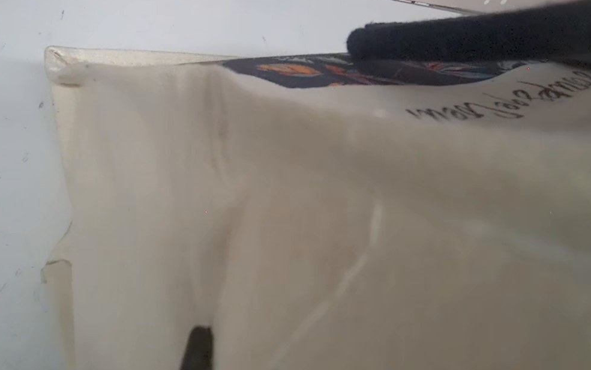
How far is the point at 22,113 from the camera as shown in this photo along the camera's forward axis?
11.41 inches

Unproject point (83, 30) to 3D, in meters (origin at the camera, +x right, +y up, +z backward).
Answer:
(-0.213, 0.145, -0.359)

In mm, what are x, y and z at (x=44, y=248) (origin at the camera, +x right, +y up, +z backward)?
(-167, -41, -251)

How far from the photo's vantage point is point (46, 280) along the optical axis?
237mm

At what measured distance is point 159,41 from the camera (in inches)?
15.41

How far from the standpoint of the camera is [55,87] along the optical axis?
30.8 centimetres

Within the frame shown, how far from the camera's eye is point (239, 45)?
43.3 centimetres

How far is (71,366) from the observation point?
0.729 feet

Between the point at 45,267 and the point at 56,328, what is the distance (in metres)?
0.034

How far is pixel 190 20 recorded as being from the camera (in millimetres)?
426

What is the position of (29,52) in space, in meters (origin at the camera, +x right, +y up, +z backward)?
(-0.245, 0.112, -0.321)

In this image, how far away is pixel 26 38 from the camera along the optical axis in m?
0.327

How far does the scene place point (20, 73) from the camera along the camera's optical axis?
1.004ft
